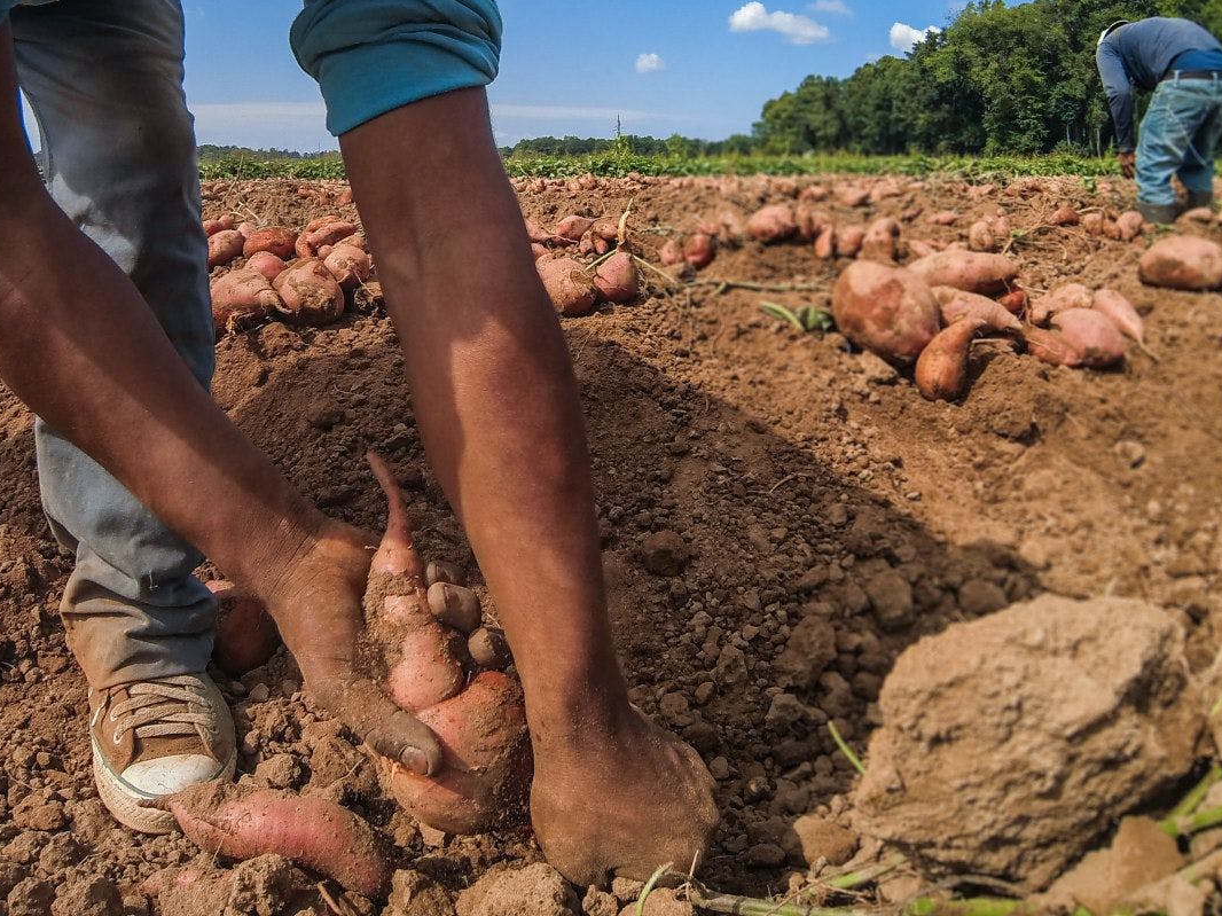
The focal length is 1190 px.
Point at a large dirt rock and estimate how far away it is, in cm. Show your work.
Pixel: (1029, 735)
Opposite edges: (871, 820), (1180, 655)
Apparent span = sqrt((1180 - 871)**2 + (820 - 655)**2) = 350 px
Actual span ~ 20.4 cm
Depth = focal length * actual span / apparent span = 1190 * 20.4 / 350 = 69.4 cm
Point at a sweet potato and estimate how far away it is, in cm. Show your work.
Pixel: (284, 832)
Opposite edges: (167, 799), (391, 867)
Apparent span = sqrt((391 - 167)**2 + (867 - 799)**2) = 234 px
Actual span ~ 16.4 cm
Depth = focal length * actual span / apparent span = 1190 * 16.4 / 234 = 83.4 cm
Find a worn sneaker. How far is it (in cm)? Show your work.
Pixel: (158, 744)
Opposite edges: (104, 803), (213, 682)
Apparent span = sqrt((213 - 104)**2 + (803 - 682)**2) = 163 px
Actual span ~ 13.4 cm
Depth = focal length * actual span / apparent span = 1190 * 13.4 / 163 = 97.8 cm
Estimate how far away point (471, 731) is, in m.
0.791
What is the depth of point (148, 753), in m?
0.962
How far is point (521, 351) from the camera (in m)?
0.709
